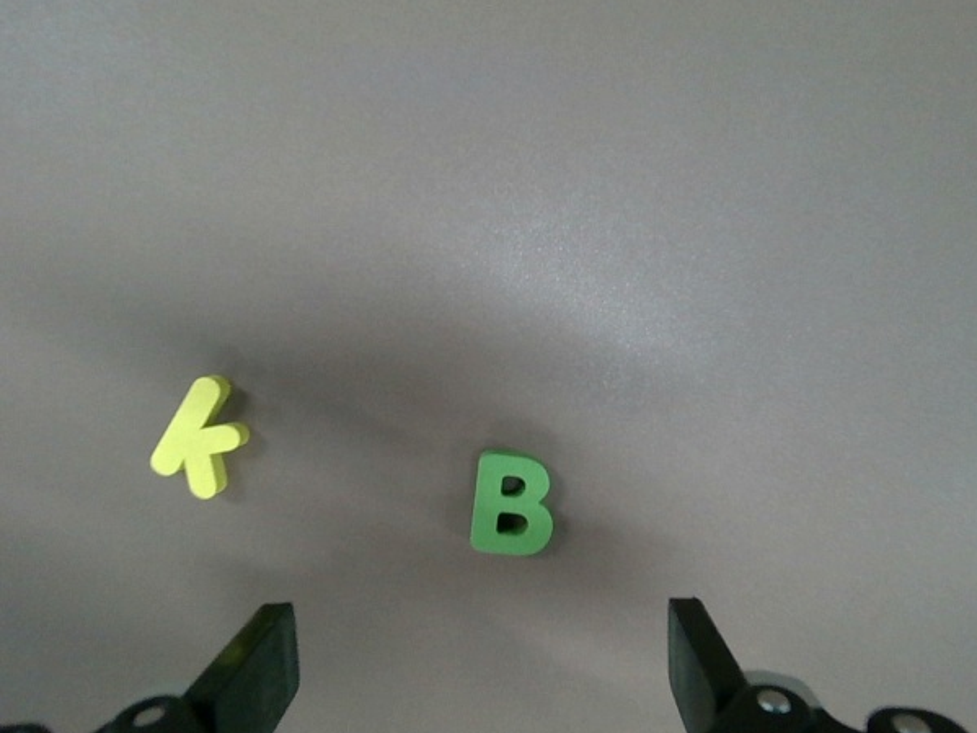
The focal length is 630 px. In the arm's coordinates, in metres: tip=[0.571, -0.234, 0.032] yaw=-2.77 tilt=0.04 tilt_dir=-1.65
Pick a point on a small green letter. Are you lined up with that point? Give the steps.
Small green letter: at (512, 524)
Spot straight below the gripper: (488, 559)
Gap right in the image ≈ 0.008 m
Gap up in the image ≈ 0.012 m
Image right, in the arm's axes = (cos(yaw), sin(yaw)) = (cos(-2.77), sin(-2.77)) = (-0.932, -0.363)
Image up, in the arm's axes = (-sin(yaw), cos(yaw)) = (0.363, -0.932)
Move = gap right × image right + gap up × image up = 0.008 × (-0.932, -0.363) + 0.012 × (0.363, -0.932) = (-0.003, -0.014) m
Target = tip + move = (0.571, -0.234) + (-0.003, -0.014) = (0.568, -0.248) m
Distance to move = √((-0.003)² + (-0.014)²) = 0.014 m
Lined up (within 0.02 m)? 0.014 < 0.02, so yes
